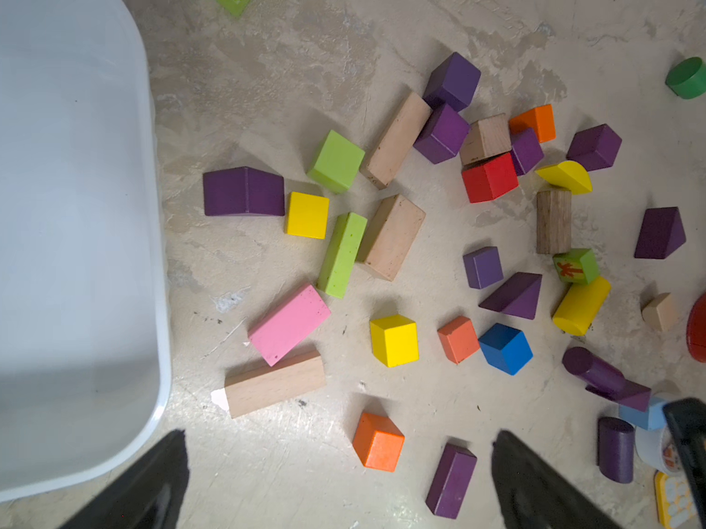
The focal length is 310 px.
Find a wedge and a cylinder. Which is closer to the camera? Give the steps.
Wedge: at (243, 192), depth ≈ 20.6 cm
Cylinder: at (616, 448), depth ≈ 34.5 cm
Compare the depths: 20.6 < 34.5
Closer: wedge
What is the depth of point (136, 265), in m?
0.211
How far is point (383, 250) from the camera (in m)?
0.237
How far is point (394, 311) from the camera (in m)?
0.275
